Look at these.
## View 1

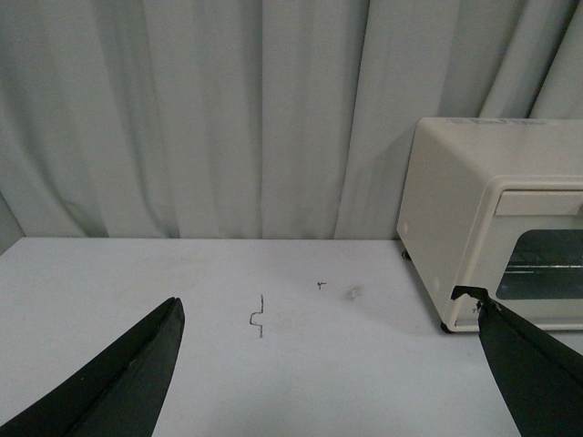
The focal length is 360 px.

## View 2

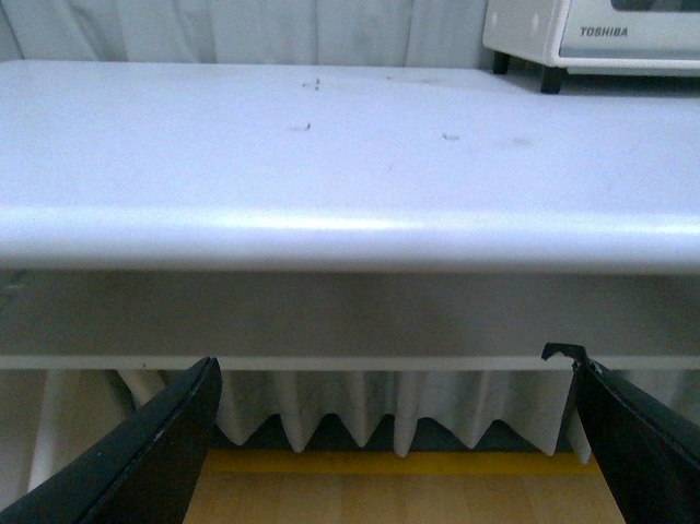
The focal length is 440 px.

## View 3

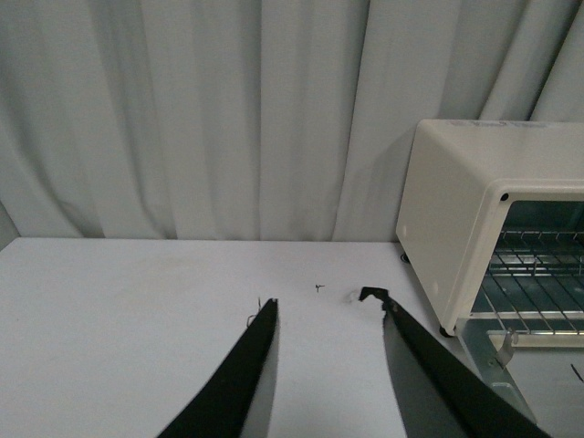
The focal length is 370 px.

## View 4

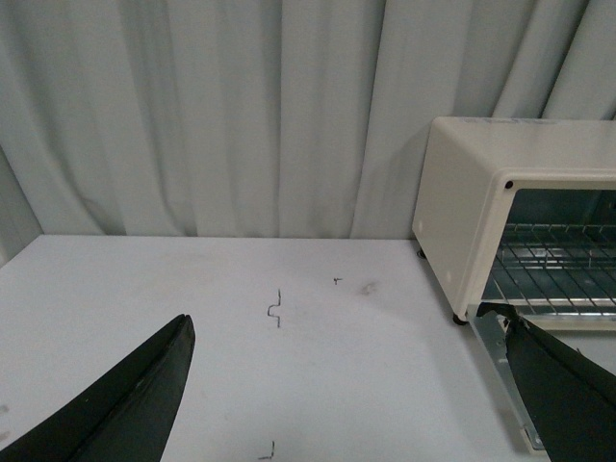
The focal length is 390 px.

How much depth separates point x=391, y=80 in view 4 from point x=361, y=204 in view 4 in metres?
0.105
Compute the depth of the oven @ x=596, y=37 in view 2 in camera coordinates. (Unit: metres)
0.413
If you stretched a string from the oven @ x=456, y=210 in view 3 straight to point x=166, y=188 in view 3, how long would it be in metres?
0.387
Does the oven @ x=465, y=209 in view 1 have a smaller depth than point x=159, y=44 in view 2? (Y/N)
Y
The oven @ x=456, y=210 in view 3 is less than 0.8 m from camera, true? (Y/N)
Y
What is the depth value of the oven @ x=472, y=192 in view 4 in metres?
0.390
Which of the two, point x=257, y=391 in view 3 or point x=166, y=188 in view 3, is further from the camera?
point x=166, y=188 in view 3
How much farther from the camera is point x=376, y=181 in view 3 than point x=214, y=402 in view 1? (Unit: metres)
0.175
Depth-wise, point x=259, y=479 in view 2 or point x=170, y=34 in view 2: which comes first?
point x=170, y=34 in view 2
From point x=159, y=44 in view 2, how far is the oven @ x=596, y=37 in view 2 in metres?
0.520
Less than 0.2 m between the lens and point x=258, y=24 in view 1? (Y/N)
N
